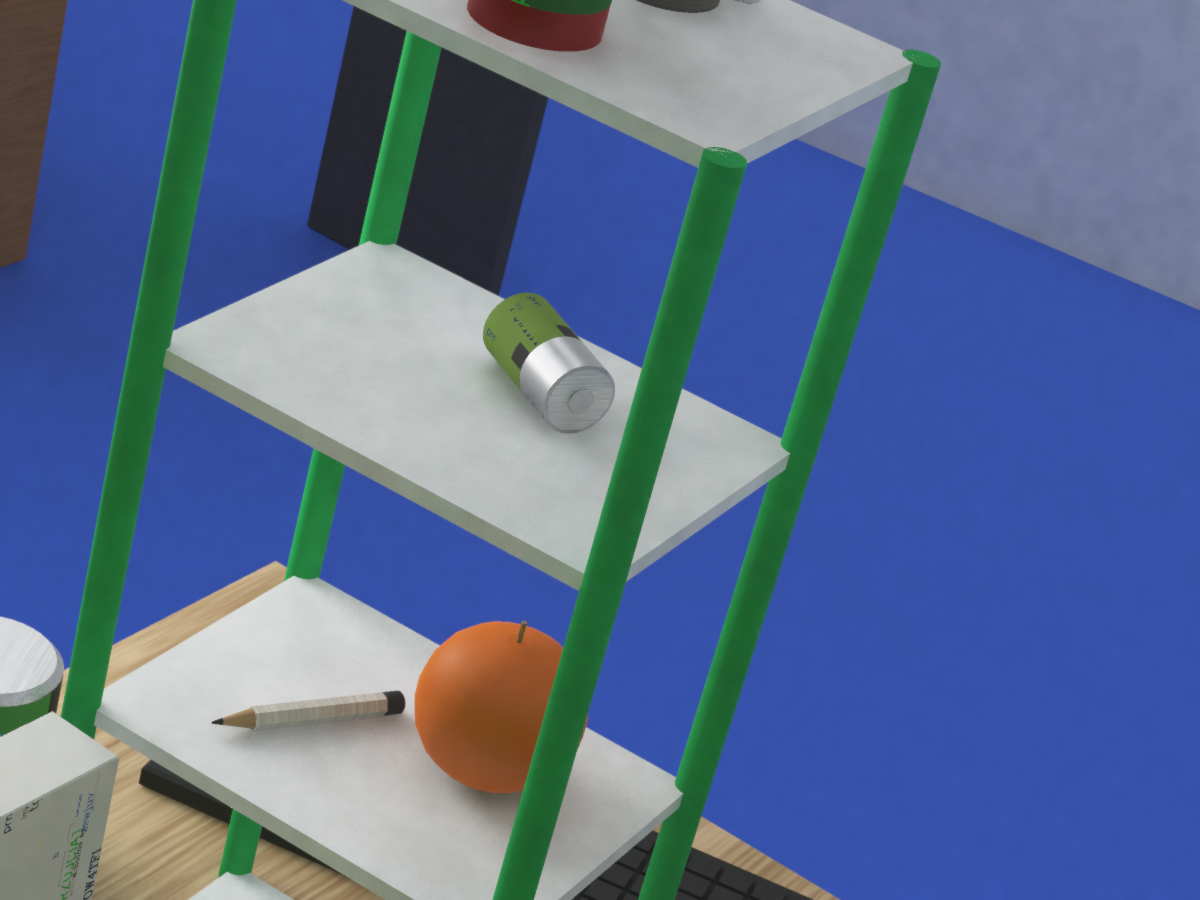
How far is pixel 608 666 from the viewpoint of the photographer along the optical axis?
10.549 feet

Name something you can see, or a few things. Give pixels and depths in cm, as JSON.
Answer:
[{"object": "battery", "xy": [548, 363], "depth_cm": 123.1}]

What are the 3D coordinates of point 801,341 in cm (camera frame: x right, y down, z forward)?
(27.0, -14.5, 401.1)

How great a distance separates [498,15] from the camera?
1.103 metres

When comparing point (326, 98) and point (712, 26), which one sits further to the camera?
point (326, 98)

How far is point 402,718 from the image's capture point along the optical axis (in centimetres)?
135.9

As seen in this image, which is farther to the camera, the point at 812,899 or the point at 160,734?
the point at 812,899

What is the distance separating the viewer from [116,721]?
1306 mm

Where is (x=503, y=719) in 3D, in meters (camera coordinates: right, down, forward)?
(-0.041, 0.116, 1.284)

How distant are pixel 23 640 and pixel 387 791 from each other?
10.39 inches

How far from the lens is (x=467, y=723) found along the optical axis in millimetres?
1287

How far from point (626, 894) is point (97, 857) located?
0.360m

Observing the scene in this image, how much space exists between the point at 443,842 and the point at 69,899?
16.7cm

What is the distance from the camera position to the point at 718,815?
3.028 meters

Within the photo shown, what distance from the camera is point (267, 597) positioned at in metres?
1.418

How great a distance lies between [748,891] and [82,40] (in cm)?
292.8

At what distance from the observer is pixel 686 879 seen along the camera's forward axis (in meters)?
1.599

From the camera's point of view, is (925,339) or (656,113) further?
(925,339)
